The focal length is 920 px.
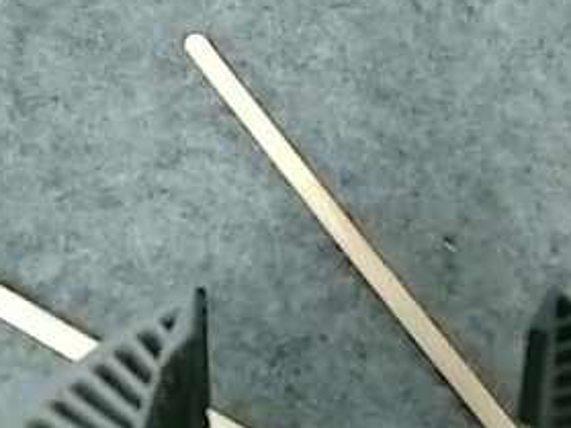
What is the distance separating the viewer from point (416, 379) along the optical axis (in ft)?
0.80

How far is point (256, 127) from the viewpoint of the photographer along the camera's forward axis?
251 millimetres

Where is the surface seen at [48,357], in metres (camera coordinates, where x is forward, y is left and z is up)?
(0.217, 0.055, -0.033)

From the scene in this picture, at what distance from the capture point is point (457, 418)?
0.798 ft

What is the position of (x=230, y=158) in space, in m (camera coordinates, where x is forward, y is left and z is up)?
(0.246, 0.015, 0.015)

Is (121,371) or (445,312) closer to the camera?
(121,371)

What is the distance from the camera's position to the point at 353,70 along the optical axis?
265 mm

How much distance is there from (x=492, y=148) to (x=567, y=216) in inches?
1.16

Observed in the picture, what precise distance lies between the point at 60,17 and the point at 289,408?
11.8cm

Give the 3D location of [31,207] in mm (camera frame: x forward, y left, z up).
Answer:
(227, 62, 2)

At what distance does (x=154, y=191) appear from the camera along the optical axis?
0.777 feet

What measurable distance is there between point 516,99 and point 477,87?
13mm

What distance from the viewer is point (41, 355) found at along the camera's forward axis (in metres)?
0.22

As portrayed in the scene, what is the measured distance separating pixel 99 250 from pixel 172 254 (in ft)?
0.06

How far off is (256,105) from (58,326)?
80 mm

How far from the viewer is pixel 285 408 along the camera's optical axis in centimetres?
22.9

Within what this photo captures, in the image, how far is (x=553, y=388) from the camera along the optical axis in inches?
4.39

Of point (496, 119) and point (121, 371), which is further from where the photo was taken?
point (496, 119)

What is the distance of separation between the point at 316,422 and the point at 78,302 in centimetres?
6.5

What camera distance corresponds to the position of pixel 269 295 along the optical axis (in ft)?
0.78
